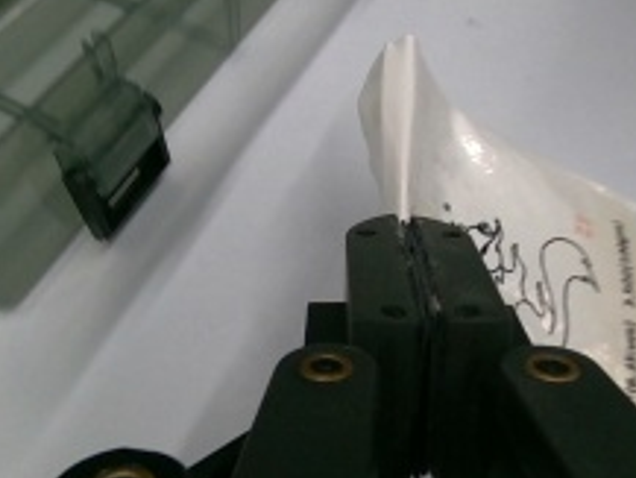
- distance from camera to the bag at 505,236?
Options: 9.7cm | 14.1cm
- 14.1cm
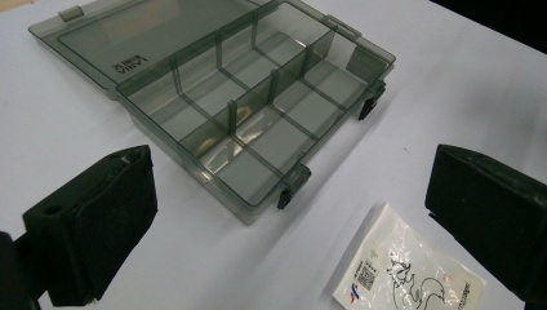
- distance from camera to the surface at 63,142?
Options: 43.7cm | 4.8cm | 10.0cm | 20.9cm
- 20.9cm
